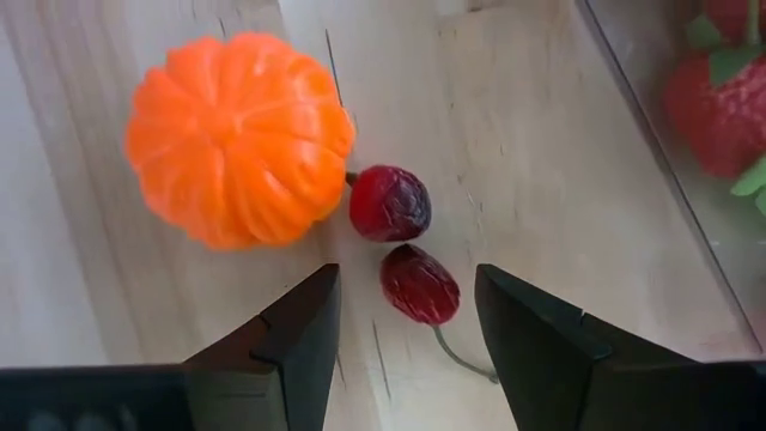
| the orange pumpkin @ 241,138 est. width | 2.0 inches. |
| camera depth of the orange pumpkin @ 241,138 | 3.2 inches. |
